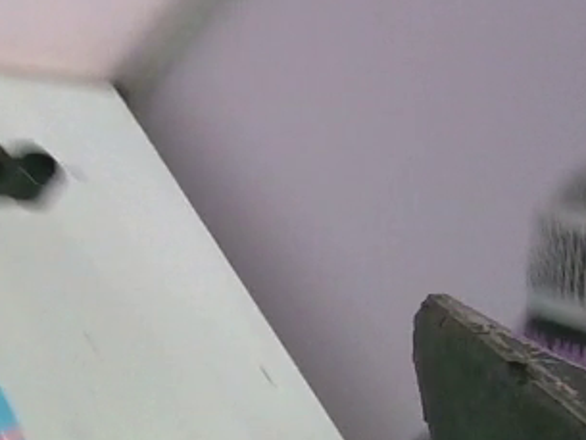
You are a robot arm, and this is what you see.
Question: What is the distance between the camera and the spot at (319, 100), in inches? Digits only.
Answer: 35.2

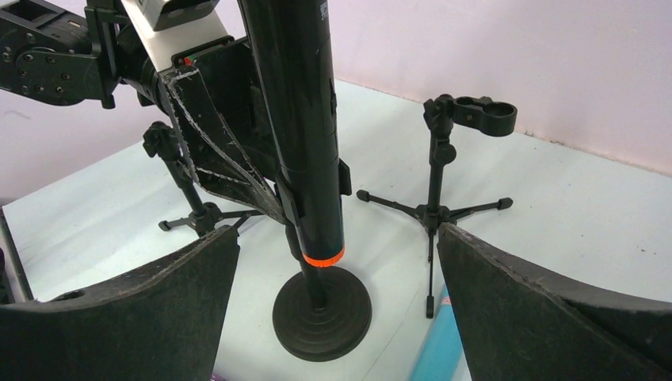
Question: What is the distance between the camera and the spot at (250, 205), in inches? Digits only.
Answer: 10.3

